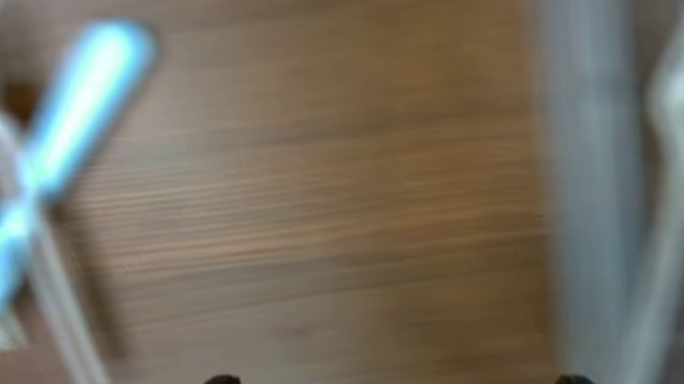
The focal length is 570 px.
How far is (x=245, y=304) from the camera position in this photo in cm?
25.4

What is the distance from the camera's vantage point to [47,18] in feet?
0.815

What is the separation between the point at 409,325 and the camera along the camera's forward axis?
24.6 cm

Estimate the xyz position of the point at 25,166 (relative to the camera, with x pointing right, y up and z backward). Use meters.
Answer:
(-0.132, 0.011, -0.253)

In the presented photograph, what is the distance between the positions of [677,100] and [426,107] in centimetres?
10.3

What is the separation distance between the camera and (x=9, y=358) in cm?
27.0

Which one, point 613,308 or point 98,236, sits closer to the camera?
point 613,308

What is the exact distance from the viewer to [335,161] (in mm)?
241

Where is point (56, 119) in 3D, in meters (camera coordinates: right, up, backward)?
(-0.118, 0.030, -0.250)

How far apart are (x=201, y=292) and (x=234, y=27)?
0.114 m

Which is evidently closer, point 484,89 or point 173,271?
point 484,89

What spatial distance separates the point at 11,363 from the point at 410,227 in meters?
0.191

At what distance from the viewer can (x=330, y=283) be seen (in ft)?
0.812

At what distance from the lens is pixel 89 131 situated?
0.252m

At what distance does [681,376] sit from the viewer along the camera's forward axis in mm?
233

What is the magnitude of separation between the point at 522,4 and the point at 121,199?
18.7cm

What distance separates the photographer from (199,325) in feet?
0.844

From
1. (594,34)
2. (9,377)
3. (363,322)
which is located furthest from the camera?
(9,377)

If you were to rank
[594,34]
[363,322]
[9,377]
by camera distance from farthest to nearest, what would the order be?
[9,377] → [363,322] → [594,34]

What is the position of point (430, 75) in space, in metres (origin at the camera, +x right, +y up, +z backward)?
(0.037, 0.048, -0.232)

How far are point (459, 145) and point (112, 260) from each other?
158 millimetres

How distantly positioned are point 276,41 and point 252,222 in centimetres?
7.7

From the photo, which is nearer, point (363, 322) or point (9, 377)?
point (363, 322)
